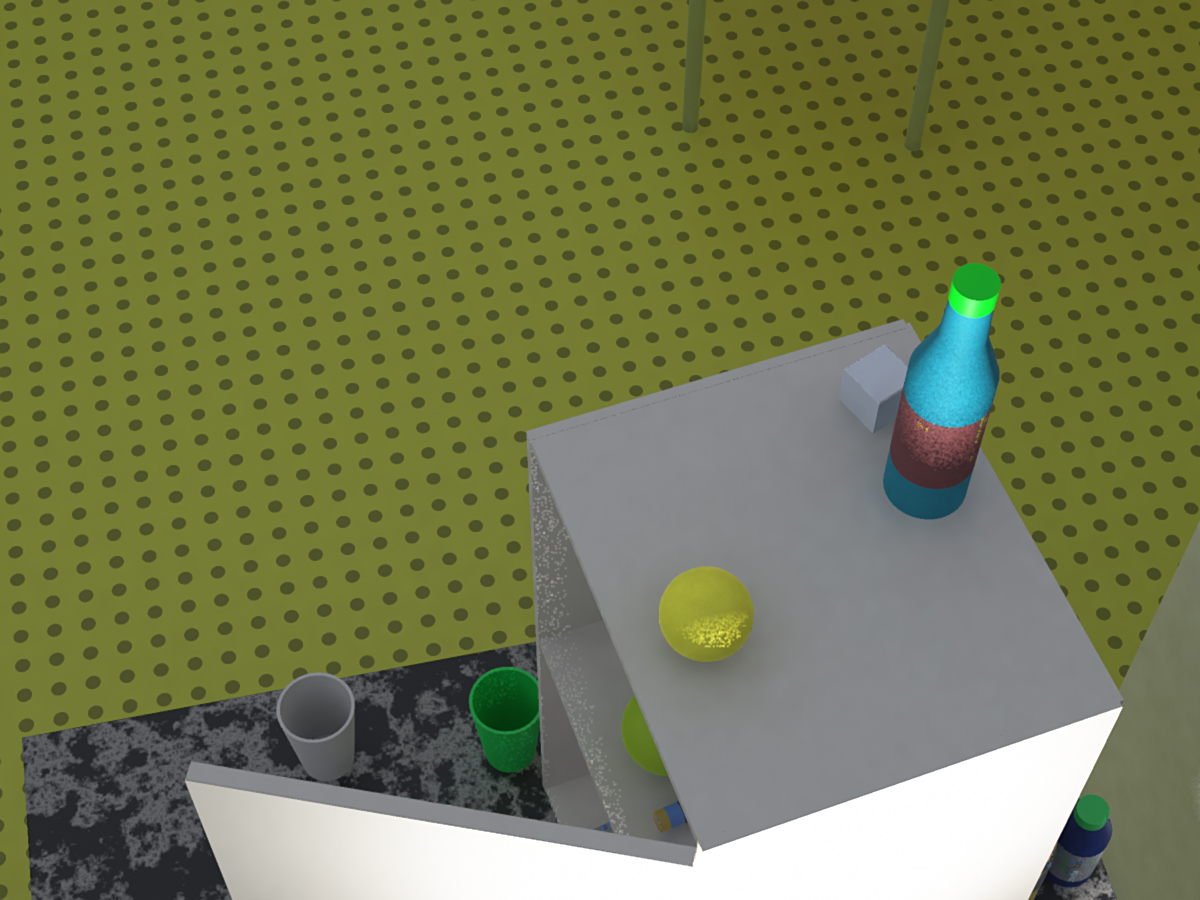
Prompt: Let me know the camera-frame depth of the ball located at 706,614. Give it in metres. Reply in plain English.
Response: Measured from the camera, the ball located at 706,614 is 1.3 m away.

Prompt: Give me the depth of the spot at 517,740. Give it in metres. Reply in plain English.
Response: In camera coordinates, the spot at 517,740 has a depth of 1.9 m.

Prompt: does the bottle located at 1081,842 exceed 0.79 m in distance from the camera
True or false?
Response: True.

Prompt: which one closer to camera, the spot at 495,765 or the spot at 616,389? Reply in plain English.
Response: Between the spot at 495,765 and the spot at 616,389, the lens is nearest to the spot at 495,765.

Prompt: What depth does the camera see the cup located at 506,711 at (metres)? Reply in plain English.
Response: From the lens, the cup located at 506,711 is about 2.0 m away.

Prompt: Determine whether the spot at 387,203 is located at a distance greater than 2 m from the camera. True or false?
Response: True.

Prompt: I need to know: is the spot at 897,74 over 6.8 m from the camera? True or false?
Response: False.

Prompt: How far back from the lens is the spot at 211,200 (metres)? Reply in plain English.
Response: In camera coordinates, the spot at 211,200 has a depth of 3.3 m.

